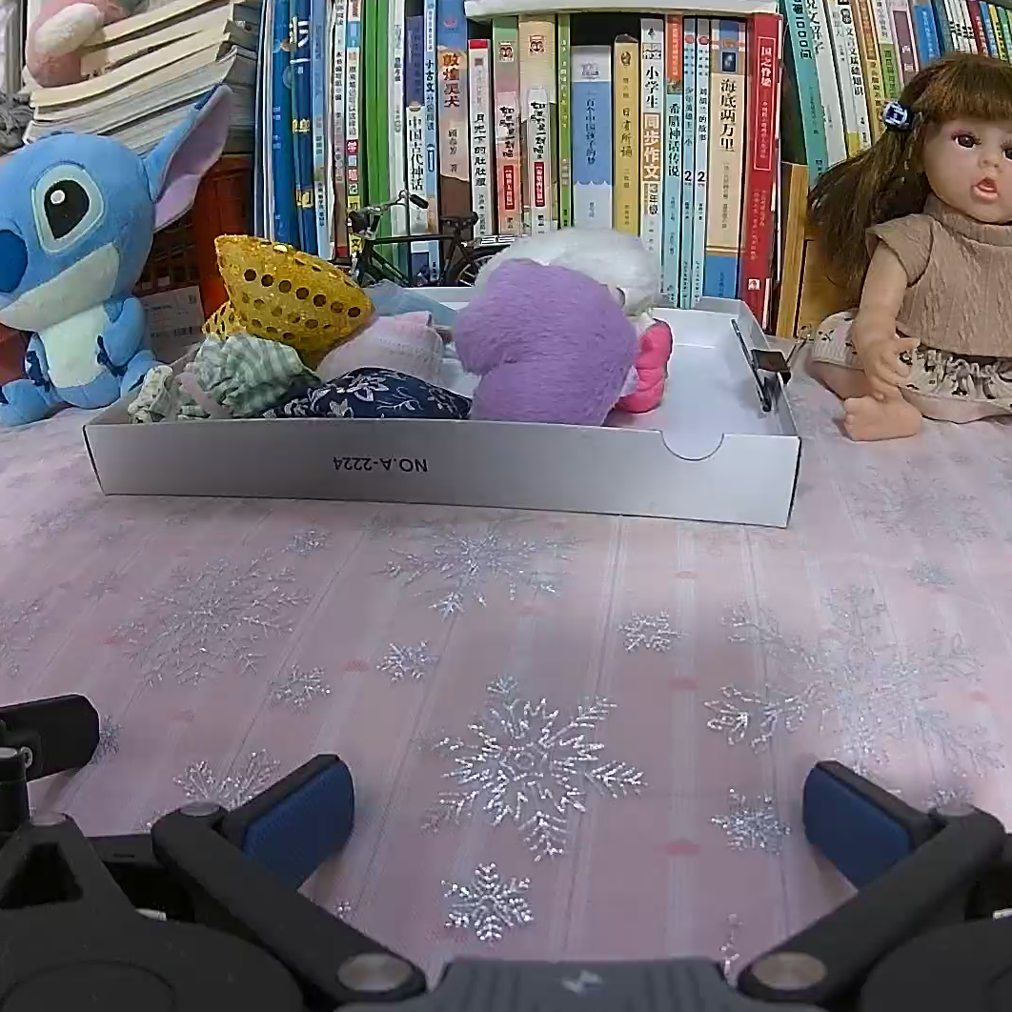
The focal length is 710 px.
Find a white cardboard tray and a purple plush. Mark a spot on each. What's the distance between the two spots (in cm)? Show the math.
White cardboard tray: at (706, 456), depth ≈ 23.1 cm
Purple plush: at (547, 336), depth ≈ 25.6 cm
Difference across the image ≈ 7.5 cm
Depth difference = 25.6 − 23.1 = 2.5 cm
Total distance = √(difference across the image² + depth difference²) = √(7.5² + 2.5²) = 7.9 cm
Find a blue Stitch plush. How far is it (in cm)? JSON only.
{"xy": [66, 220], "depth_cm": 27.3}
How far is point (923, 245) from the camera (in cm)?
32.3
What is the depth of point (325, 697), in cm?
17.6
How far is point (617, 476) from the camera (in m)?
0.238
